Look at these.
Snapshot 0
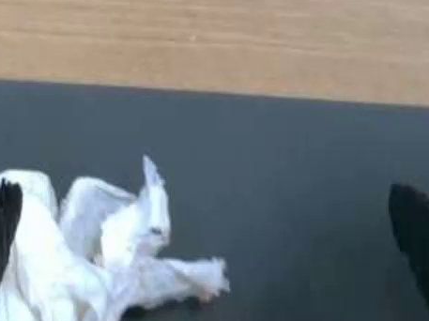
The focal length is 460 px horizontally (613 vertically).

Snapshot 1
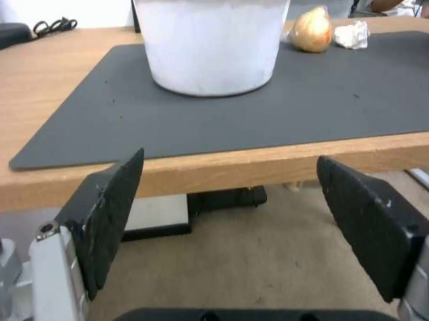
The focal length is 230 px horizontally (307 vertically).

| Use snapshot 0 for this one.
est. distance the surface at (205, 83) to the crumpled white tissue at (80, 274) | 12.2 cm |
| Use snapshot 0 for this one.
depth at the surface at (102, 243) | 14.1 cm |
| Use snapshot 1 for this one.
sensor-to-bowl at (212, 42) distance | 24.9 cm |
